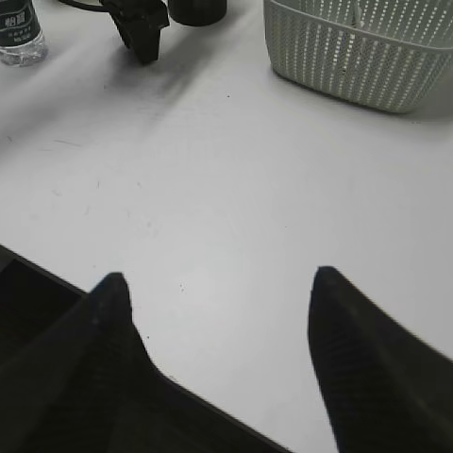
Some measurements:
The sideways and vertical offset from the gripper's axis to the basket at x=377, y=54 is 6 inches to the right and 1 inch up.
The fingertips would draw even with the basket after a forward move of 14 inches.
